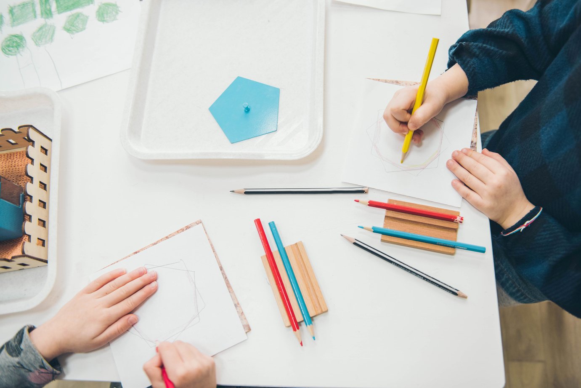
From this photo, how wide is the blue colored pencil near x=424, y=239? No need to be exact.

7 mm.

What's the span of the blue colored pencil near x=424, y=239 along its longest direction? No need to be exact.

155 mm.

Next: overall length of the red colored pencil near x=277, y=279. No need to be exact.

162 mm.

From this photo, how wide is the white paper with sketch near x=419, y=159? No need to be exact.

139 mm.

Guess the length of the black graphite pencil near x=302, y=191. No need to be exact.

177 mm.

Let's figure out how wide the black graphite pencil near x=302, y=191 is. No need to be exact.

6 mm.

